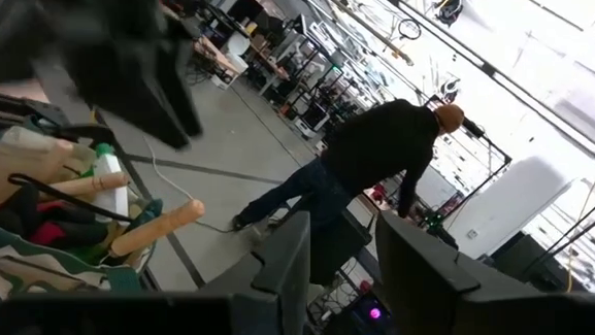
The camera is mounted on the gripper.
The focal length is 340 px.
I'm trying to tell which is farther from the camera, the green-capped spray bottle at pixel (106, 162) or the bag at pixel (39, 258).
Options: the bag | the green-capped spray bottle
the green-capped spray bottle
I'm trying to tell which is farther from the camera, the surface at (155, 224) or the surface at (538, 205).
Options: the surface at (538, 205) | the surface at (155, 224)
the surface at (538, 205)
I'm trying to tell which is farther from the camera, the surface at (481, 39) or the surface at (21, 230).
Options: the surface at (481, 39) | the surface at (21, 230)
the surface at (481, 39)
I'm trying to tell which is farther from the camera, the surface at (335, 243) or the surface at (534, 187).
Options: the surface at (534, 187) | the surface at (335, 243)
the surface at (534, 187)
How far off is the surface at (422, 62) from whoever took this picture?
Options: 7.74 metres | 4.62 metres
4.62 metres
